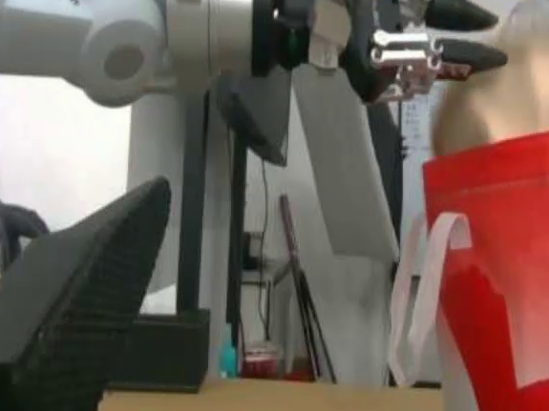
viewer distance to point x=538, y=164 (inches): 12
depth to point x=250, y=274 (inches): 83
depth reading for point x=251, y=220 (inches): 121
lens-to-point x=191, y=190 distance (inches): 42
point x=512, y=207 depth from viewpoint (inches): 13
